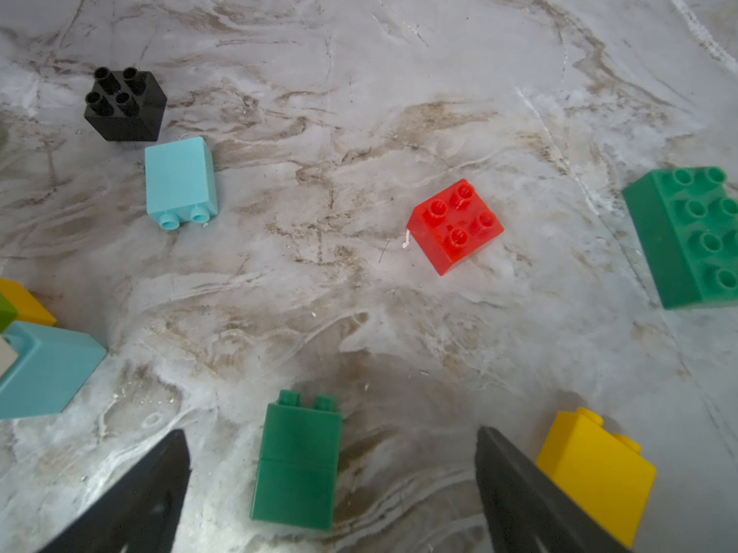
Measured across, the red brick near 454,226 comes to 4 centimeters.
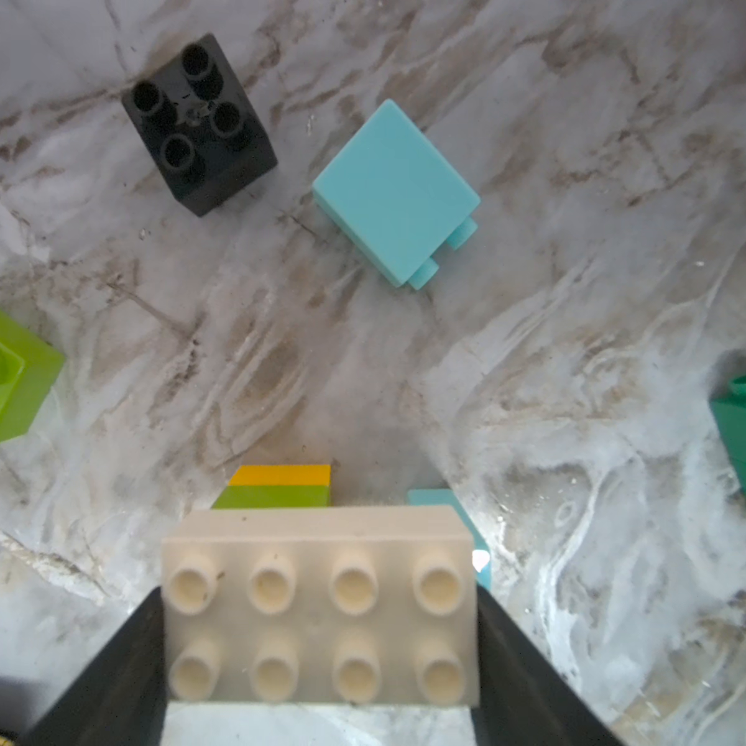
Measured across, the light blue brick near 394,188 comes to 4 centimeters.
